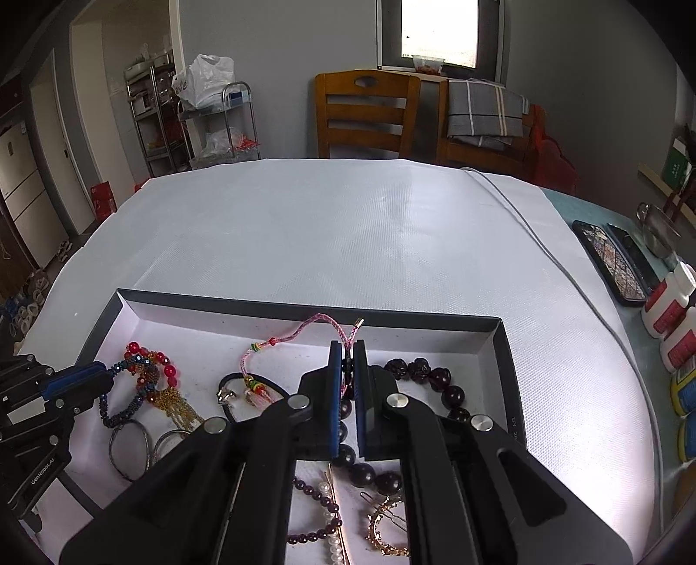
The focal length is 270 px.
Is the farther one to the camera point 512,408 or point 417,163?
point 417,163

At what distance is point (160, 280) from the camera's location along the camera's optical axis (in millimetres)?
233

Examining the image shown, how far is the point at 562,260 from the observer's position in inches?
9.23

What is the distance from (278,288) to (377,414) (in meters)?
0.166

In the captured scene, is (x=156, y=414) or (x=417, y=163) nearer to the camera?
(x=156, y=414)

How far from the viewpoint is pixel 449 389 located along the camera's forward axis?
14.2 cm

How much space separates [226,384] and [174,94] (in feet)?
8.186

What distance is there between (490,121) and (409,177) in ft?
2.295

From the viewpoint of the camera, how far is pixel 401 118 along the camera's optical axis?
84.2cm

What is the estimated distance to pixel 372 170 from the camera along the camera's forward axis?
378 mm

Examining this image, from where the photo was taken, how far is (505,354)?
0.129 meters

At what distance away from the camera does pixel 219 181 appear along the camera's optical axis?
38.6 cm

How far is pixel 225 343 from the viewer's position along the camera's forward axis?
17.9 centimetres

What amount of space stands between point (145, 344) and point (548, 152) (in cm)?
114.8

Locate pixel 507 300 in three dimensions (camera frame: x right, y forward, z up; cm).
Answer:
(14.3, 20.3, -1.3)

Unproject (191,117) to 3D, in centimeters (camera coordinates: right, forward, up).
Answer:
(-64.3, 81.7, 70.4)

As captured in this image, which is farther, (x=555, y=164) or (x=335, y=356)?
(x=555, y=164)

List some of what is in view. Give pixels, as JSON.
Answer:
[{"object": "phone", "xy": [609, 263]}, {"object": "pink braided cord bracelet", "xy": [319, 316]}]
